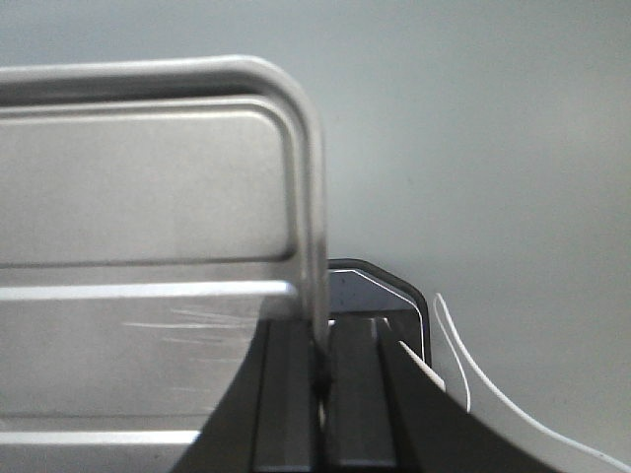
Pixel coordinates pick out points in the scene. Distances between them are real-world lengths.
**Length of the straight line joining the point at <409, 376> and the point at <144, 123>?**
Roughly 8.9 cm.

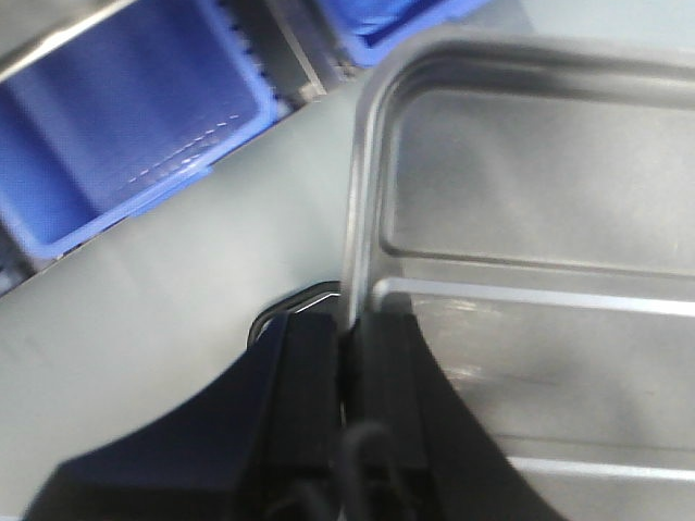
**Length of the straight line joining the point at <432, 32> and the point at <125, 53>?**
Roughly 77.5 cm.

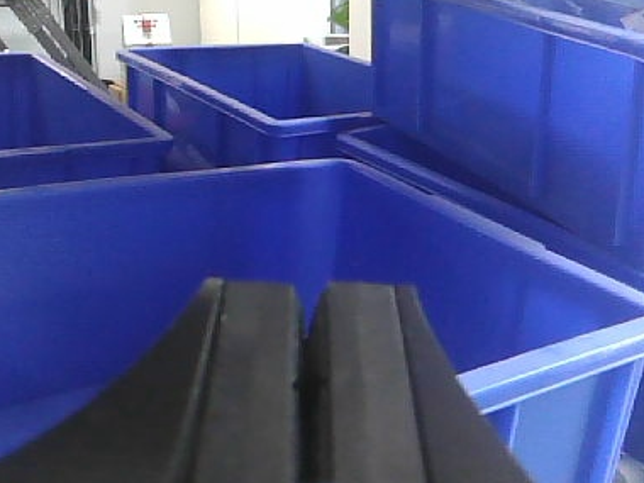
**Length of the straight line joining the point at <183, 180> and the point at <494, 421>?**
Roughly 33.2 cm.

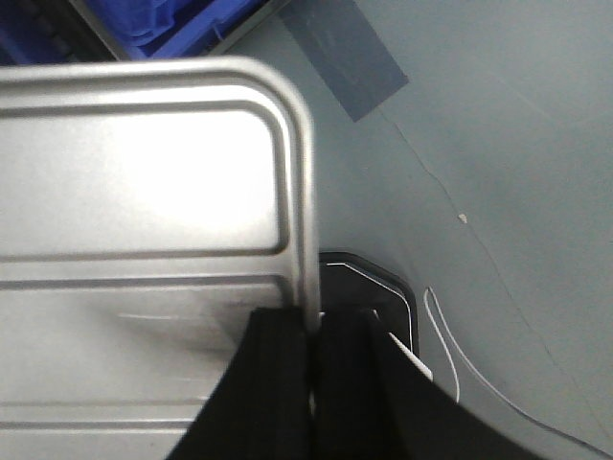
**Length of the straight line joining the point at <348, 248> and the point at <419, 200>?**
Roughly 20.2 cm.

